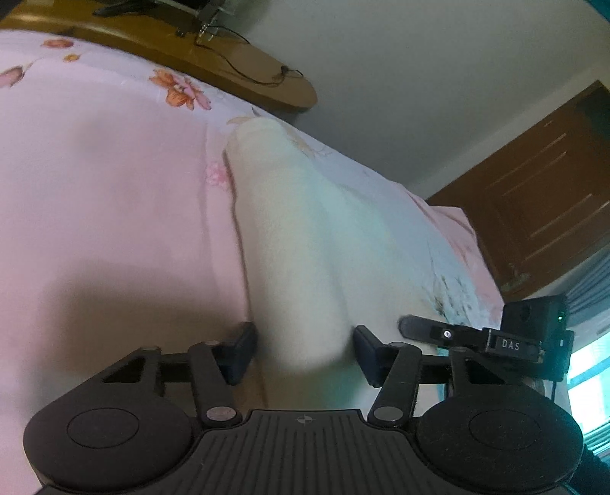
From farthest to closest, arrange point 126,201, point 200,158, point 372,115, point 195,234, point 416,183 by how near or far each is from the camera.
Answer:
point 416,183, point 372,115, point 200,158, point 195,234, point 126,201

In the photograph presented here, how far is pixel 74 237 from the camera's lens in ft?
0.301

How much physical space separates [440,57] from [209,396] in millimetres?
1307

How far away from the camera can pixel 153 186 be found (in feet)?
0.446

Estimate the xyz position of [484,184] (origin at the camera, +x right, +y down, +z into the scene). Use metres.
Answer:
(1.062, -0.491, 1.451)

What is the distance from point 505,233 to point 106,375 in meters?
1.793

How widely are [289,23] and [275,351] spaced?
3.069 feet

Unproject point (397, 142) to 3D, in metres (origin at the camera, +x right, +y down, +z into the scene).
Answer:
(0.434, -0.599, 1.261)

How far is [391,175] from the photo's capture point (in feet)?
4.836

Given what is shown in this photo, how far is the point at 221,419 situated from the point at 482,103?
1639 mm

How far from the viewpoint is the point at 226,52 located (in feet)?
1.719

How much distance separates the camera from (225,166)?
0.623 feet

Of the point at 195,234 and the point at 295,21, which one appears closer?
the point at 195,234

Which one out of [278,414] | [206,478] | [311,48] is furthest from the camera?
[311,48]

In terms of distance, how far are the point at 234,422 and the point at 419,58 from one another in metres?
1.247

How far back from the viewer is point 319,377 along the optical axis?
5.03 inches

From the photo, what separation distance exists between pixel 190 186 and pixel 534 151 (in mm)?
1856

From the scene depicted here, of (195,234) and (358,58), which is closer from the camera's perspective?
(195,234)

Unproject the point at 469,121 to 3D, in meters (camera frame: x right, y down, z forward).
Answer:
(0.859, -0.768, 1.215)

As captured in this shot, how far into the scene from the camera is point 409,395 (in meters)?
0.070

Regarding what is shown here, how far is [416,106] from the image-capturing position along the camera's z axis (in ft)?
3.551

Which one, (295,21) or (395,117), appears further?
(395,117)

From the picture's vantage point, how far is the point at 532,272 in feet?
4.173
